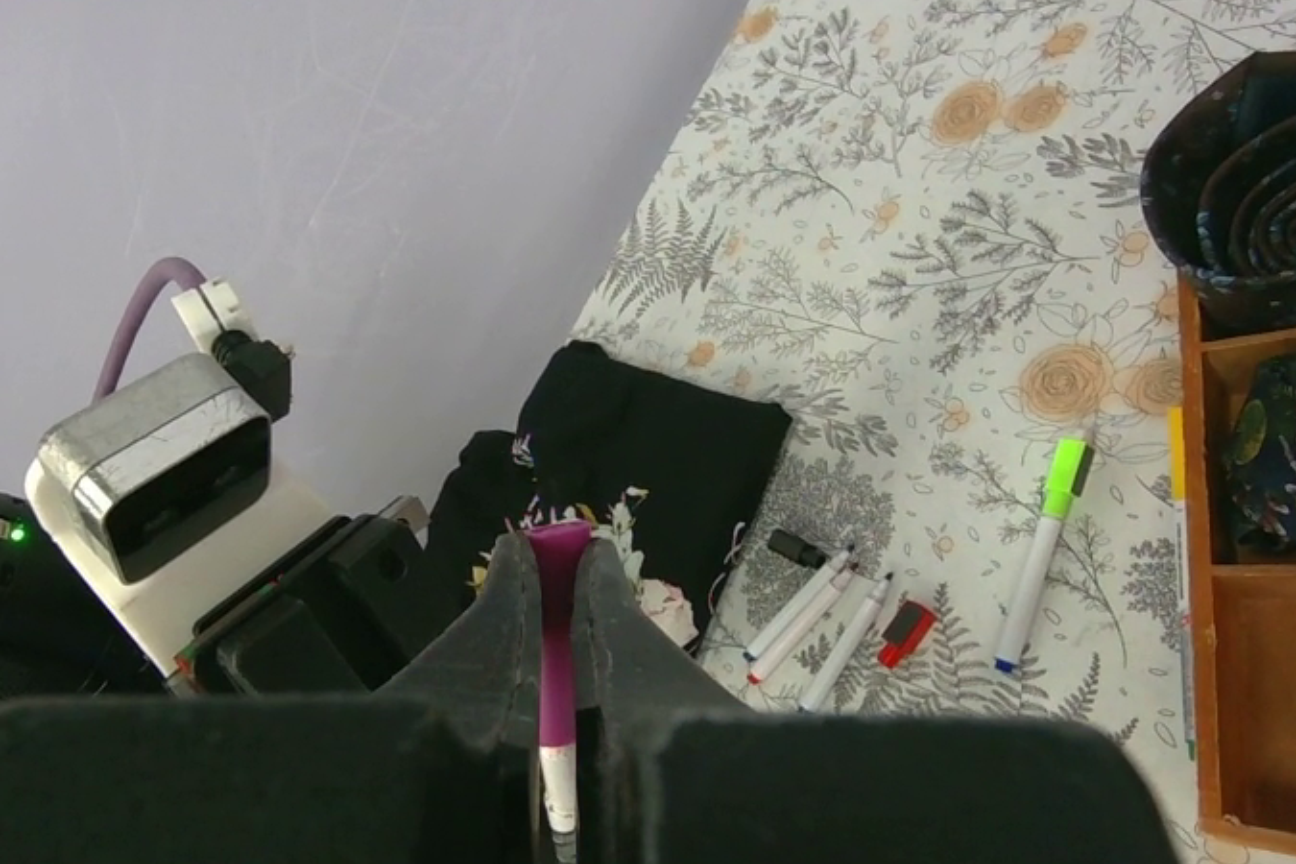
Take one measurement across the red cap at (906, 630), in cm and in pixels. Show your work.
Physical span ≈ 3.4 cm
Edges: (885, 665), (923, 605)
Span in the image = √((923 - 885)² + (665 - 605)²) = 71 px
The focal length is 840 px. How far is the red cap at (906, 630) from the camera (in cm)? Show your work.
Depth = focal length × physical span / span in the image = 840 × 3.4 / 71 = 40.2 cm
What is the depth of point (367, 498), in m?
0.728
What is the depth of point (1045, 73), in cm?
44.3
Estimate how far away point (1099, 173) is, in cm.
40.5
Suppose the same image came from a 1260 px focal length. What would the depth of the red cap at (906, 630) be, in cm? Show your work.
Depth = focal length × physical span / span in the image = 1260 × 3.4 / 71 = 60.3 cm
